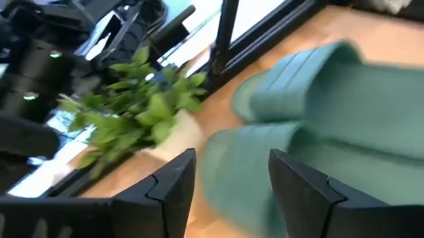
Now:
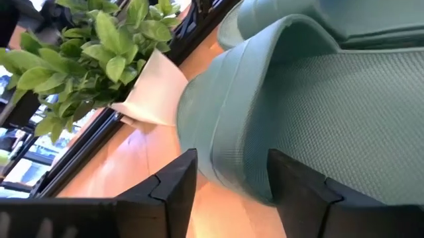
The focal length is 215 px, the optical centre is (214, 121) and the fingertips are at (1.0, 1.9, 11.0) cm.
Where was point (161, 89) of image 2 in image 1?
[182, 138]
